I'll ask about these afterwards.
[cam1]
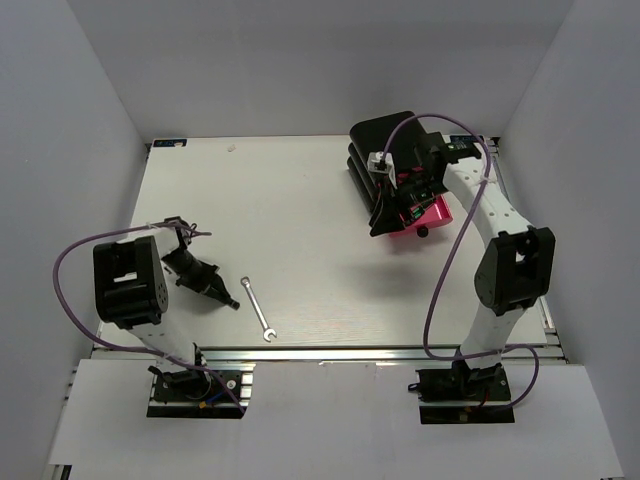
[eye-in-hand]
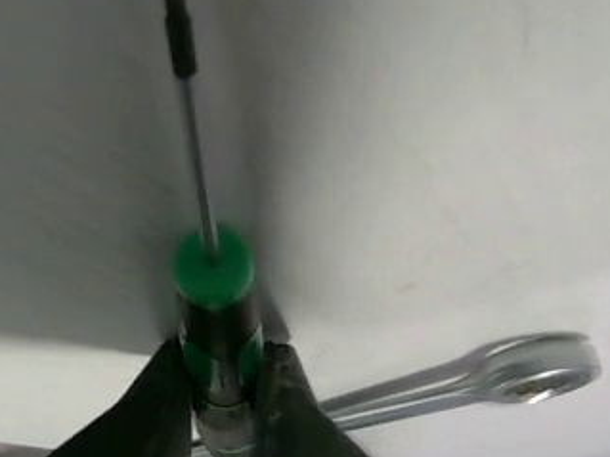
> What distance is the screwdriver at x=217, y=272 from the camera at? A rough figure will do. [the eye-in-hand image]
0.10 m
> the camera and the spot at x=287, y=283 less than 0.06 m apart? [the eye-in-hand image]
no
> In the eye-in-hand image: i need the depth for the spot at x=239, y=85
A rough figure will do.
0.07 m
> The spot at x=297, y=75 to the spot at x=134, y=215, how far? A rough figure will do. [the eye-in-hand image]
0.03 m
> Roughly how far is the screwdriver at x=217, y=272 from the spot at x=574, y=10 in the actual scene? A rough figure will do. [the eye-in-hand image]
0.05 m
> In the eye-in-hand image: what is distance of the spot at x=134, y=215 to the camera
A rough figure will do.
0.09 m
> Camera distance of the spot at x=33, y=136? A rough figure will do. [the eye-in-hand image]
0.07 m
